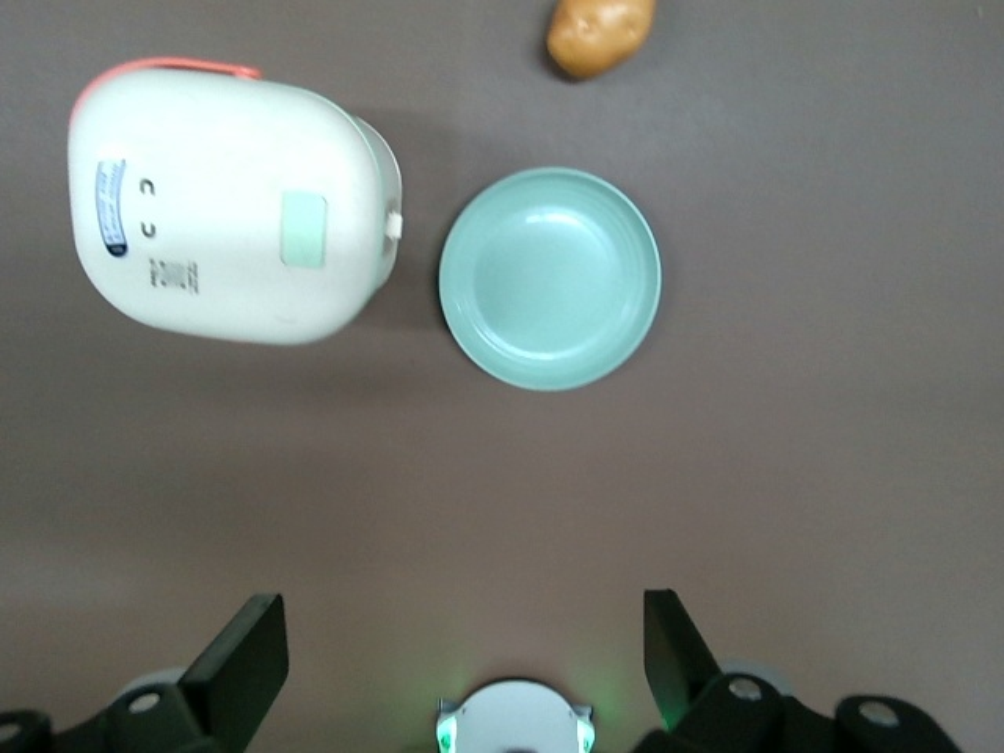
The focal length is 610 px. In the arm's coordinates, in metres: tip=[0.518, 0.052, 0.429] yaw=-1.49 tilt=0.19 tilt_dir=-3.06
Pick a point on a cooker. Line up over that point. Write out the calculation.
Cooker: at (237, 204)
Where the gripper would land: (498, 292)
Gap right in the image ≈ -0.151 m
Gap up in the image ≈ 0.090 m
Image right, in the arm's axes = (cos(yaw), sin(yaw)) = (cos(-1.49), sin(-1.49)) = (0.081, -0.997)
Image up, in the arm's axes = (-sin(yaw), cos(yaw)) = (0.997, 0.081)
Move = gap right × image right + gap up × image up = -0.151 × (0.081, -0.997) + 0.090 × (0.997, 0.081) = (0.077, 0.158) m
New position = tip + move = (0.518, 0.052) + (0.077, 0.158) = (0.595, 0.210) m
Length of the move = √(0.077² + 0.158²) = 0.176 m
Lined up before the move (within 0.02 m)? 0.176 ≥ 0.02, so no
